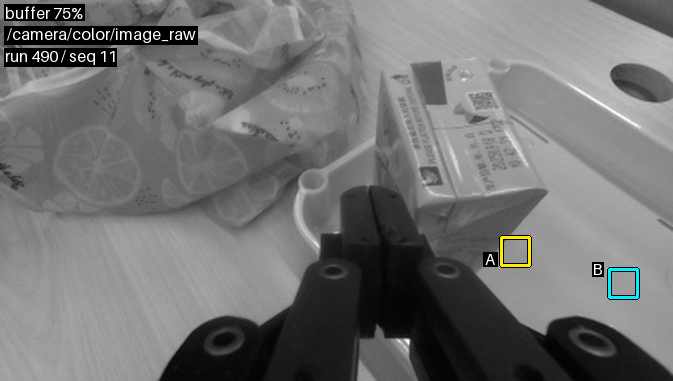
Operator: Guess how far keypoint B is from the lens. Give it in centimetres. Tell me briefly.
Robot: Roughly 19.8 cm from the viewpoint.
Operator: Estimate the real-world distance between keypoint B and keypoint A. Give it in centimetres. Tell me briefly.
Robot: Around 6.0 cm.
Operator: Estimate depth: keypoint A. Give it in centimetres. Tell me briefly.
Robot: 20.9 cm from the camera.
